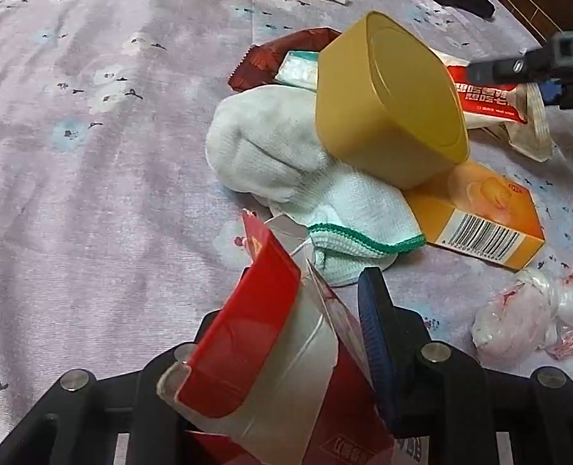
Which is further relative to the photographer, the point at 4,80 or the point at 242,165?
the point at 4,80

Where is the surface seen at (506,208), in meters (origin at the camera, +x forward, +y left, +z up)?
(0.175, -0.112, 0.009)

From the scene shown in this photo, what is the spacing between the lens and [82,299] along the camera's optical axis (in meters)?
0.131

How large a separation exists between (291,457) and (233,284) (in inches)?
3.48

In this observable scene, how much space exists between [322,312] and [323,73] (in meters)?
0.101

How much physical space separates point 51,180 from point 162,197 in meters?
0.054

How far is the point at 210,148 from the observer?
0.461 ft

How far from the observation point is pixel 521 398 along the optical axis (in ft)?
0.217

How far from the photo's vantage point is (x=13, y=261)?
12.7 cm

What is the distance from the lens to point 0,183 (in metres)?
0.141

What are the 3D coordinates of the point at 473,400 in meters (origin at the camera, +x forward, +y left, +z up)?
(0.064, -0.035, -0.034)

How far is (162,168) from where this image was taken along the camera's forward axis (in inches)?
6.68

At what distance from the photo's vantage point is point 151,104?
188mm

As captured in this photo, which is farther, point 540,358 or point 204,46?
point 204,46

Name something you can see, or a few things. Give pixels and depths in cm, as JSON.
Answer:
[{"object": "white sock", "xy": [278, 151], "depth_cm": 14.5}, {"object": "gold tub", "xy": [390, 101], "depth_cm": 12.4}, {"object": "red-and-white wrapper", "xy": [490, 101], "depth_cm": 22.1}, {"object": "orange box", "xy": [484, 214], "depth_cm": 16.8}, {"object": "dark red wrapper", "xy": [278, 54], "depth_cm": 17.0}, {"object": "crumpled plastic bag", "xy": [553, 314], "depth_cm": 14.3}]

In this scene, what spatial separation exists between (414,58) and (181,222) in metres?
0.120

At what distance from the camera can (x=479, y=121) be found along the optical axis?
0.747 ft

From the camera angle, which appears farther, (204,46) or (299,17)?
(299,17)
